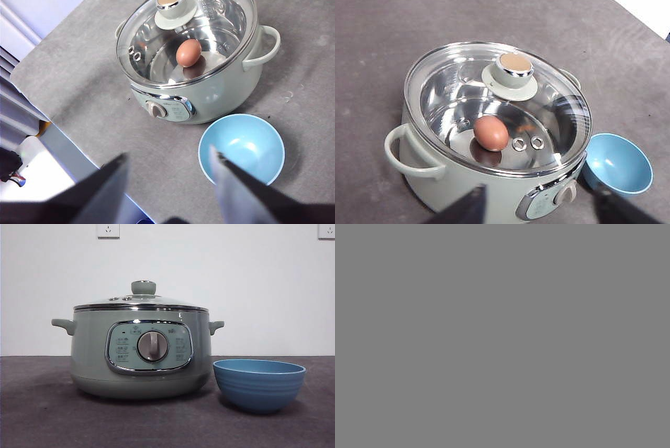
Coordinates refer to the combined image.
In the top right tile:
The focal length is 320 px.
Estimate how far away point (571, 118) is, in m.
0.47
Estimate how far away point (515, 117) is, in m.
0.52
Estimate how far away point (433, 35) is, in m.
0.69
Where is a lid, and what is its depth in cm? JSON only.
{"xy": [543, 111], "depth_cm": 52.0}
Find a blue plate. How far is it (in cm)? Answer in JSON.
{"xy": [619, 165], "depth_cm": 55.9}
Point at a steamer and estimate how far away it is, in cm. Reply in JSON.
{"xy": [461, 185], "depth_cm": 35.0}
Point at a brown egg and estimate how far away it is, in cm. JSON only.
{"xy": [491, 132], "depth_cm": 44.6}
